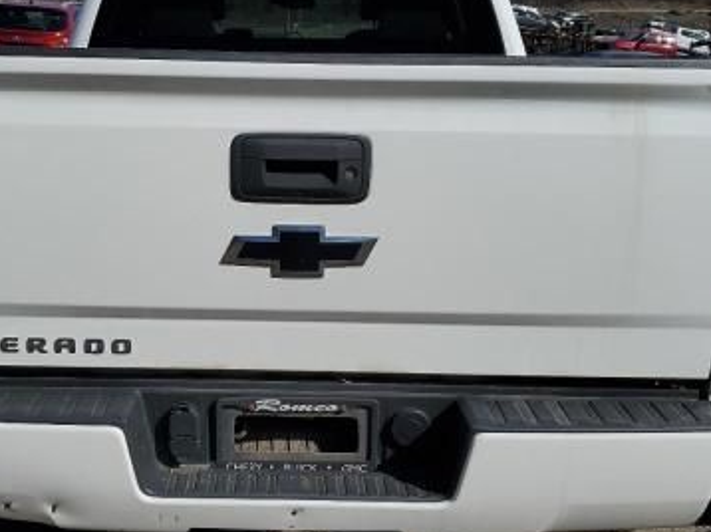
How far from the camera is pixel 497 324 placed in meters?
2.64

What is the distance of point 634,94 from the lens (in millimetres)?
2542

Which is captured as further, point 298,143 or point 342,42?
point 342,42

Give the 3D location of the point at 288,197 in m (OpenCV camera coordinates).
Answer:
(-0.16, -0.16, 2.53)

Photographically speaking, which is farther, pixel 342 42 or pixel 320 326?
pixel 342 42

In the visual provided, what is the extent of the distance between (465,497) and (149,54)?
4.22 ft

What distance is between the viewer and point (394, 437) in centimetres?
268

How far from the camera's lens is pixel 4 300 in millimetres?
2557

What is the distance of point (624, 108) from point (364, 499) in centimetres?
111

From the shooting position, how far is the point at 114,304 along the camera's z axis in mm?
2579

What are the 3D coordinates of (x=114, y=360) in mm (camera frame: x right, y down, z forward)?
(-596, 233, 2618)

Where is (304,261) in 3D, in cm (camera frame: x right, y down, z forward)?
(-12, -1, 256)

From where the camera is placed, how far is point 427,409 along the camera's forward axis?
2673 millimetres

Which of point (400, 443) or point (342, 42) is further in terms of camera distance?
point (342, 42)

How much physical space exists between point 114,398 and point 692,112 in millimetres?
1537

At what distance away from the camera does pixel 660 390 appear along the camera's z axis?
8.89ft

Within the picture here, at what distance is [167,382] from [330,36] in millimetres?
2763

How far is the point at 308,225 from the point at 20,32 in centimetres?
1752

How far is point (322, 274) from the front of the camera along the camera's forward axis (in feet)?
8.43

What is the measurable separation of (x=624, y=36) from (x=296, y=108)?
50.6 m

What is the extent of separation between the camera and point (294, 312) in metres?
2.59
